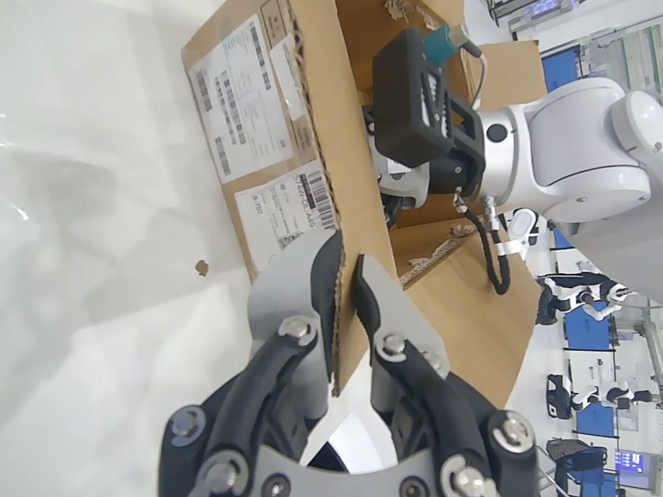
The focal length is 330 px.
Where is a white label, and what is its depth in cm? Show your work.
Pixel: (234, 88)
Endpoints: (222, 42), (260, 169)
Apparent size = sqrt((260 - 222)^2 + (169 - 42)^2) = 133 px
Real size: about 9.6 cm
Distance from the camera = focal length * real size / apparent size = 330 * 9.6 / 133 = 23.8 cm
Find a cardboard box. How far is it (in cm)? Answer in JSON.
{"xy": [279, 68], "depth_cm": 20.5}
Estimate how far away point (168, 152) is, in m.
0.26
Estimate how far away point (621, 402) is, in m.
5.12
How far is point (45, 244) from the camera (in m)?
0.20
